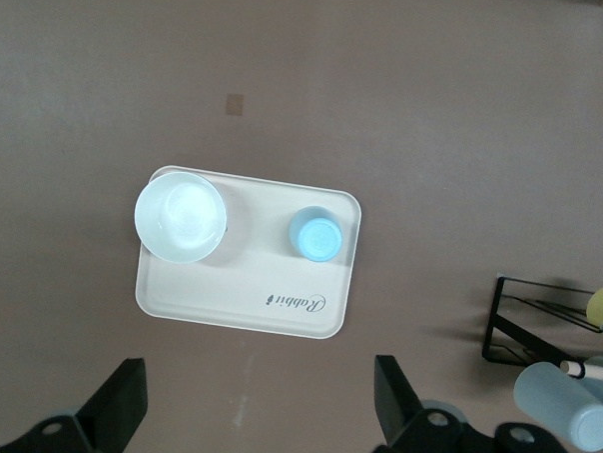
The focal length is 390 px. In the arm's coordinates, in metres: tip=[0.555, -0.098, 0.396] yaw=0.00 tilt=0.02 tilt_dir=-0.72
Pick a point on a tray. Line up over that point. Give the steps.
Tray: pixel (256, 285)
Where the gripper would land: (275, 231)
Error right in the image ≈ -0.029 m
Error up in the image ≈ -0.079 m
Image right, in the arm's axes = (cos(yaw), sin(yaw)) = (cos(0.00), sin(0.00)) = (1.000, 0.000)
Image up, in the arm's axes = (-sin(yaw), cos(yaw)) = (0.000, 1.000)
Move = error right × image right + error up × image up = -0.029 × (1.000, 0.000) + (-0.079) × (0.000, 1.000) = (-0.029, -0.079) m
Goal = tip + move = (0.555, -0.098) + (-0.029, -0.079) = (0.526, -0.177) m
Length of the move = √((-0.029)² + (-0.079)²) = 0.084 m
Lined up before the move (within 0.02 m)? 0.084 ≥ 0.02, so no
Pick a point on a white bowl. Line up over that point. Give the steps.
White bowl: pixel (180, 208)
Where the gripper would land: (275, 231)
Error right in the image ≈ -0.132 m
Error up in the image ≈ 0.037 m
Image right, in the arm's axes = (cos(yaw), sin(yaw)) = (cos(0.00), sin(0.00)) = (1.000, 0.000)
Image up, in the arm's axes = (-sin(yaw), cos(yaw)) = (0.000, 1.000)
Move = error right × image right + error up × image up = -0.132 × (1.000, 0.000) + 0.037 × (0.000, 1.000) = (-0.132, 0.037) m
Goal = tip + move = (0.555, -0.098) + (-0.132, 0.037) = (0.423, -0.061) m
Length of the move = √((-0.132)² + 0.037²) = 0.137 m
Lined up before the move (within 0.02 m)? 0.137 ≥ 0.02, so no
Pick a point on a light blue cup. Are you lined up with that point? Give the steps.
Light blue cup: pixel (315, 237)
Where the gripper would land: (275, 231)
Error right in the image ≈ 0.052 m
Error up in the image ≈ 0.003 m
Image right, in the arm's axes = (cos(yaw), sin(yaw)) = (cos(0.00), sin(0.00)) = (1.000, 0.000)
Image up, in the arm's axes = (-sin(yaw), cos(yaw)) = (0.000, 1.000)
Move = error right × image right + error up × image up = 0.052 × (1.000, 0.000) + 0.003 × (0.000, 1.000) = (0.052, 0.003) m
Goal = tip + move = (0.555, -0.098) + (0.052, 0.003) = (0.607, -0.095) m
Length of the move = √(0.052² + 0.003²) = 0.052 m
Lined up (within 0.02 m)? 0.052 ≥ 0.02, so no
